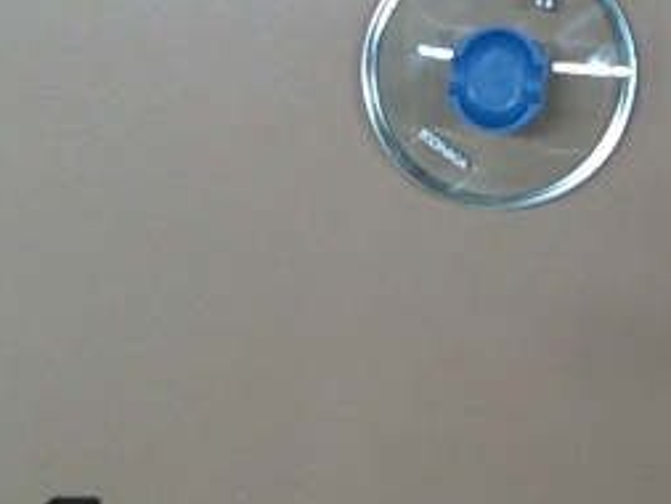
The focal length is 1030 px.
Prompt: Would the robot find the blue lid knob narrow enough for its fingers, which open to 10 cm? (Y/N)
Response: Y

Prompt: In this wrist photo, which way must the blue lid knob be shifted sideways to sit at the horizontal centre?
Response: left

